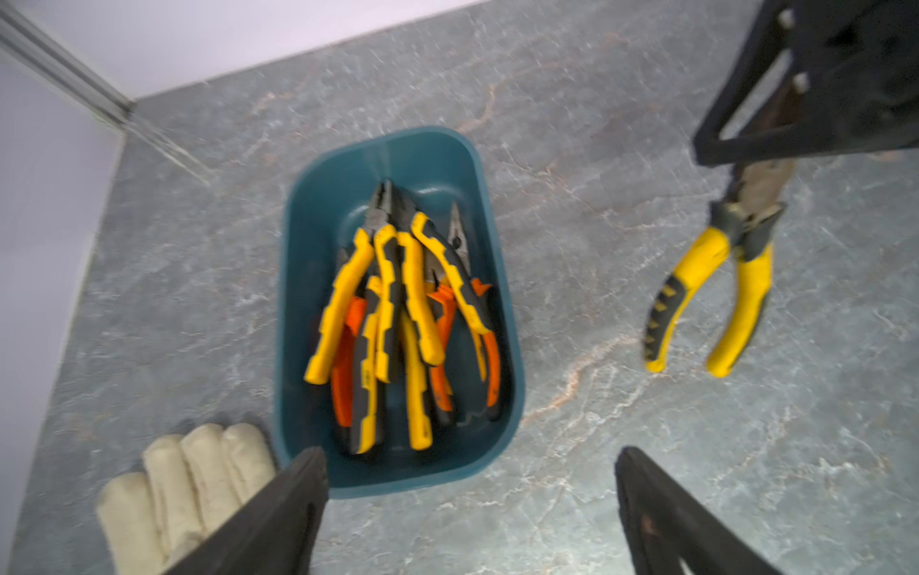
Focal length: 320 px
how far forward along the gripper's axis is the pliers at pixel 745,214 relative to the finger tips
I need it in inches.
3 in
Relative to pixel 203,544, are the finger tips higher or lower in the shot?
Higher
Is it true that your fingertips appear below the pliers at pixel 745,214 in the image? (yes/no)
Yes
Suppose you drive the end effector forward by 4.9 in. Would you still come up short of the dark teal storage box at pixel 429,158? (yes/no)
Yes
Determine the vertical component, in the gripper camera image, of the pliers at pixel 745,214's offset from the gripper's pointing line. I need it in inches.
Up: 2 in
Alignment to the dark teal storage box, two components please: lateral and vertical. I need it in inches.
Left: 1 in, then up: 2 in
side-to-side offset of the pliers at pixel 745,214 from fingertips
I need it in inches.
Right: 5 in
